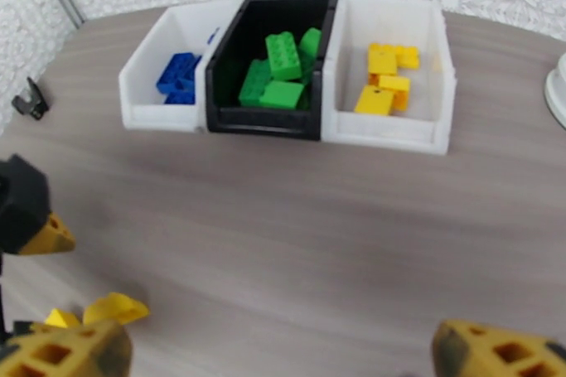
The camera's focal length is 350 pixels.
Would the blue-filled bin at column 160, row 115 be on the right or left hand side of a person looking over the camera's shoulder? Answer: Left
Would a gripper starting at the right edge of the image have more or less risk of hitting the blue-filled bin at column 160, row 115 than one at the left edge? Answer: Less
